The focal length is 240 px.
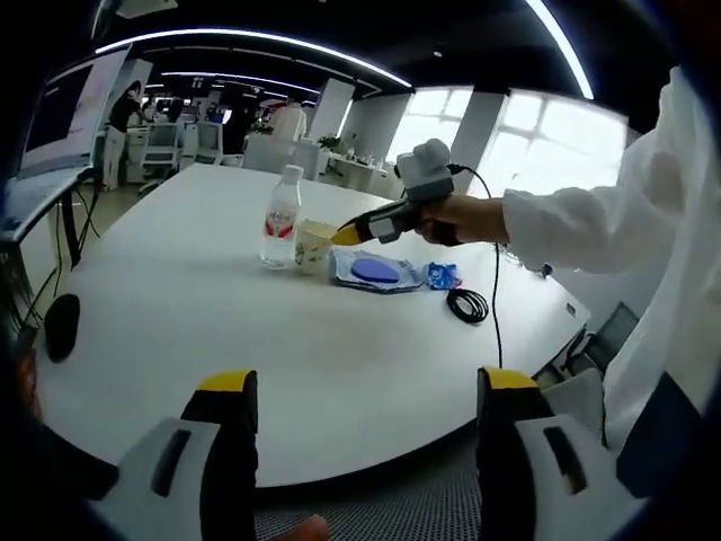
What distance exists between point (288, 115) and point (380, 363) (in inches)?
114.91

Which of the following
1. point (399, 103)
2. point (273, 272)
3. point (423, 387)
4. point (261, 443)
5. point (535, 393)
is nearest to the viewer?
point (535, 393)

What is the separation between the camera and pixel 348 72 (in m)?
4.147

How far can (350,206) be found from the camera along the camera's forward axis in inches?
36.13

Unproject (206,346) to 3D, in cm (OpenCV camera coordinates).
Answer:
(-18.3, 9.0, 21.5)

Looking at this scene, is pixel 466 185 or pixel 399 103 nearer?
pixel 466 185

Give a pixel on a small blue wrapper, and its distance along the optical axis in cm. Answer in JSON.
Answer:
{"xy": [443, 274], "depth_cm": 59.4}

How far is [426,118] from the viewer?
3628 millimetres

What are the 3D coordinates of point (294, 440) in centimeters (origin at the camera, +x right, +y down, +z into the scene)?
(-6.7, 15.9, 17.1)

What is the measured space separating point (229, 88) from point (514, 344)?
151.12 inches

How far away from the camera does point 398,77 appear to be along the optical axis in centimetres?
355.8

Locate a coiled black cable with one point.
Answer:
(468,304)

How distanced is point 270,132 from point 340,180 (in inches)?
79.08

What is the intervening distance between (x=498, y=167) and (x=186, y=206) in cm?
305.0

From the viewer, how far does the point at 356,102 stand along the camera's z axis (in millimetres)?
6013

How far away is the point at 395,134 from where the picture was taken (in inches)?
173.32

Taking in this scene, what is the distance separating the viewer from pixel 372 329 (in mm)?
351

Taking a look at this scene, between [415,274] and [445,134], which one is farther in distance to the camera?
[445,134]

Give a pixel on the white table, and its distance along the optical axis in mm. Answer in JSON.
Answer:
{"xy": [203, 327], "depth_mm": 234}

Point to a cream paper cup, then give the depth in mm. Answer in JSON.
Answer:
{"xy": [312, 246], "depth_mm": 391}

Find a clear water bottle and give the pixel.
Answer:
(282, 218)

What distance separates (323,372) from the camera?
0.255m
